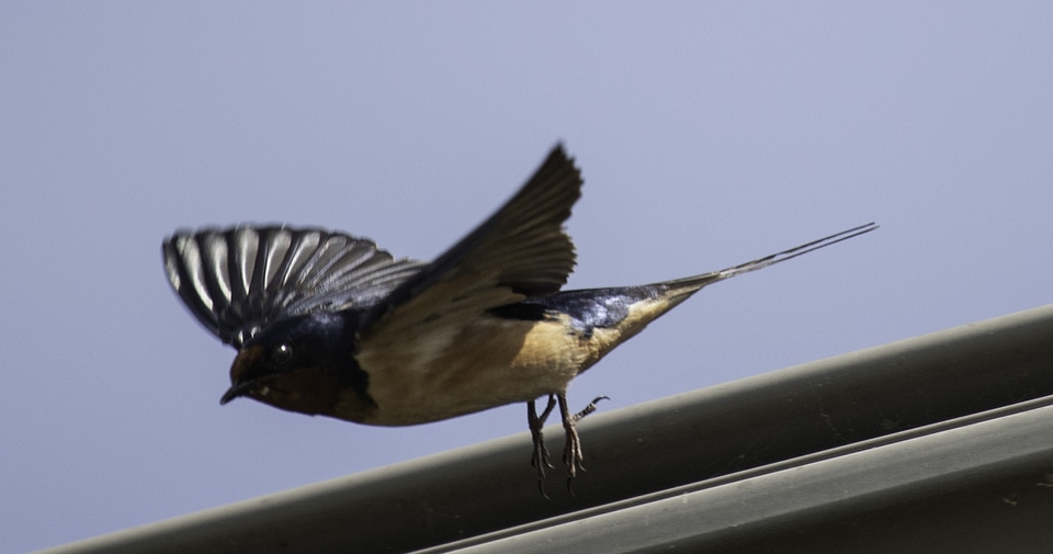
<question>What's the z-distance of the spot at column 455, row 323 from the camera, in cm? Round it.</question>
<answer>46 centimeters</answer>
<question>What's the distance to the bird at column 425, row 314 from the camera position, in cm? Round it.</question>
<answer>45 centimeters</answer>
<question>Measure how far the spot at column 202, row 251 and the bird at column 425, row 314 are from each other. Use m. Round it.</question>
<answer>0.15 meters</answer>
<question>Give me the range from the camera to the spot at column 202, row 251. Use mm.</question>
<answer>588 millimeters</answer>
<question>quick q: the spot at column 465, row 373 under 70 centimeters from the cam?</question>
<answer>Yes</answer>
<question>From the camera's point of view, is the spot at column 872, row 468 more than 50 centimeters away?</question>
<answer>No</answer>
